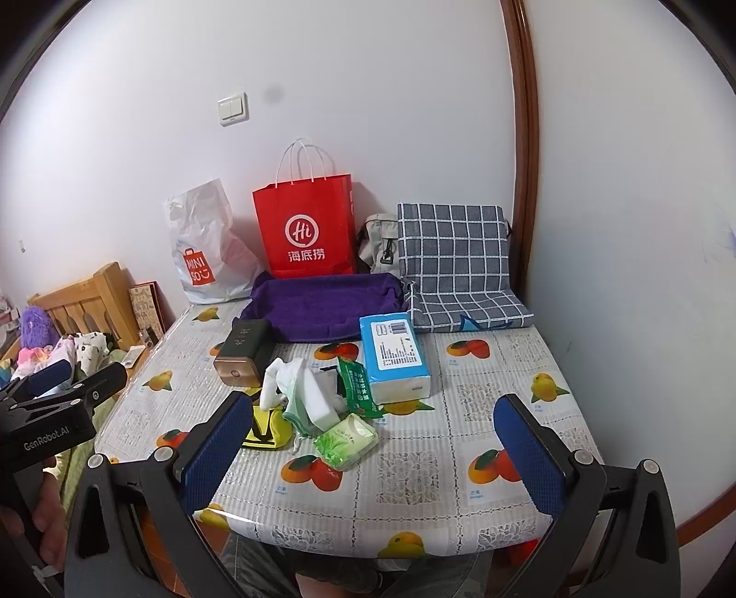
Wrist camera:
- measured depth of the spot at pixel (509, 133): 61.7 cm
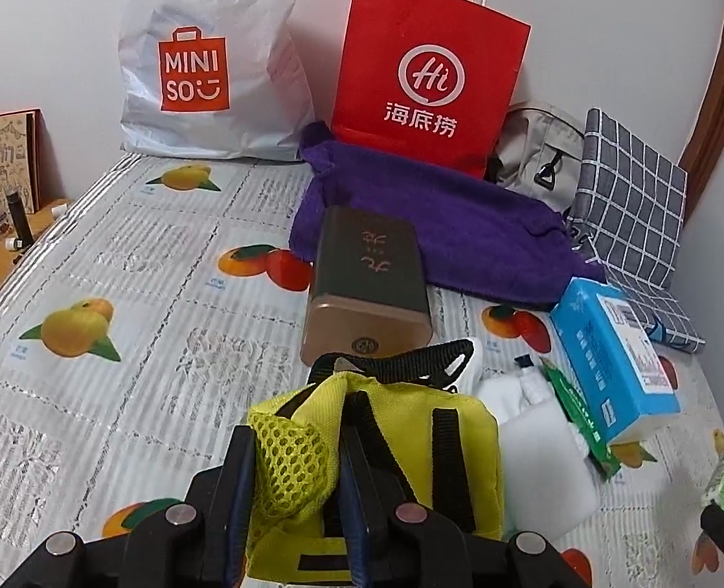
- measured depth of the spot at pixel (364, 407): 11.7 cm
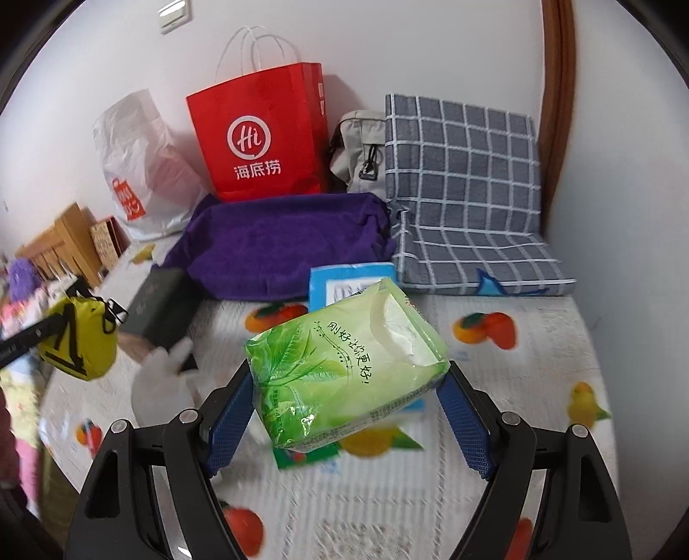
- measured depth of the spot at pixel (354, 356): 9.6 cm
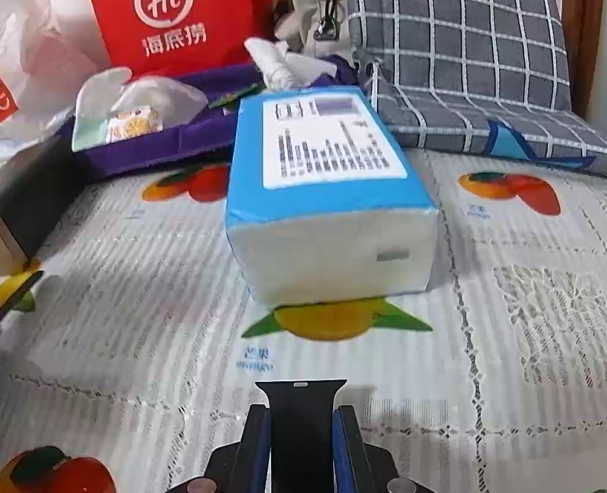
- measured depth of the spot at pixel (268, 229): 15.0 cm
